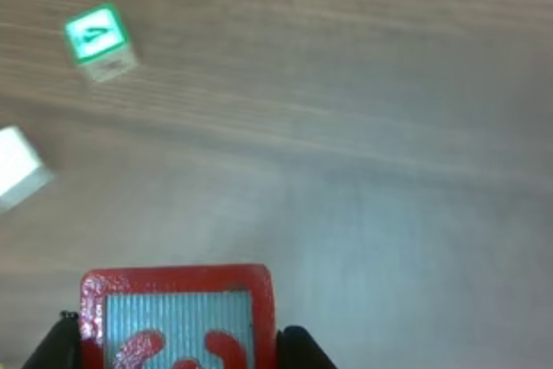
Someone behind the camera has a finger on the plain cube at (x=102, y=50). Should I tell them to slide it right or left to reach the pale wooden cube at (x=2, y=173)?
Answer:
left
Which should a helper touch first if told to work through the objects from left to right in this photo, the red-edged wooden cube at (x=177, y=321) or the pale wooden cube at (x=2, y=173)?
Answer:
the pale wooden cube
A rope from the camera is just long enough to reach the pale wooden cube at (x=2, y=173). Would it reach the red-edged wooden cube at (x=177, y=321) too?
Answer:
yes
